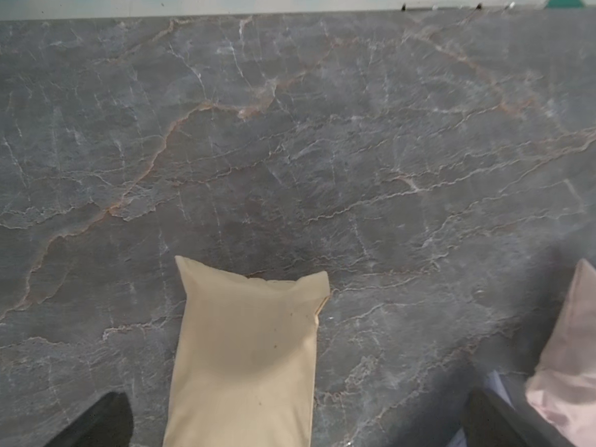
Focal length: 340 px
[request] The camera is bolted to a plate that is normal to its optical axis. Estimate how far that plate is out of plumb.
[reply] About 75 degrees.
